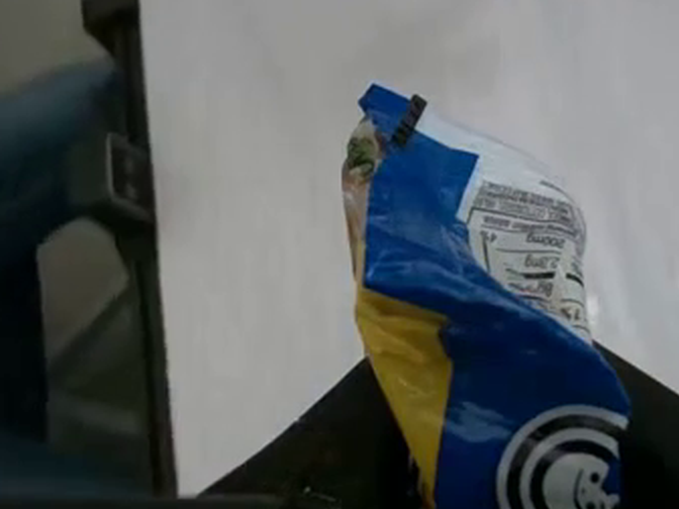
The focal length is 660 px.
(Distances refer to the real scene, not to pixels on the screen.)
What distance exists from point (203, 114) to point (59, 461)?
0.372 meters

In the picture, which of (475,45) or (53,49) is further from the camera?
(53,49)

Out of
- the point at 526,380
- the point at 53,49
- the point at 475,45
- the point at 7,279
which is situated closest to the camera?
the point at 526,380

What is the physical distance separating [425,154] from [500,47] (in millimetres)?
351

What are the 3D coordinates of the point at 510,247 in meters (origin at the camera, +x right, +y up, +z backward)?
(0.022, 0.001, -0.081)

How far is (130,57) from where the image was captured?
1.523 ft

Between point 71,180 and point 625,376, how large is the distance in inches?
14.54

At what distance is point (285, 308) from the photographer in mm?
391

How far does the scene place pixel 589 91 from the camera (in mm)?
391

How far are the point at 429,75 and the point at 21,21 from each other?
1487mm

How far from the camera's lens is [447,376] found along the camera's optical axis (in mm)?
72

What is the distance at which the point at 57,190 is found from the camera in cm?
69.0

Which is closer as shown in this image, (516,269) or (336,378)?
(516,269)

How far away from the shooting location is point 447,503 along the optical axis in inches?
2.76

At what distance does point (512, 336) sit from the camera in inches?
2.78

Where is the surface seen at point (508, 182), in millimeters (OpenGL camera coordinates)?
(24, 10, -90)

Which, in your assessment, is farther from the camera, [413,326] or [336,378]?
[336,378]

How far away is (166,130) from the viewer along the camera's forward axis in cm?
44.1

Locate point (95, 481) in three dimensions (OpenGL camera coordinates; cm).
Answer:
(-21.3, -20.1, -60.3)

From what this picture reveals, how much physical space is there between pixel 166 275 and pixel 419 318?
0.356 m

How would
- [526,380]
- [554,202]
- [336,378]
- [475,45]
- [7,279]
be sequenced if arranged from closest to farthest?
[526,380] → [554,202] → [336,378] → [475,45] → [7,279]

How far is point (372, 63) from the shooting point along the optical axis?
42.5 cm
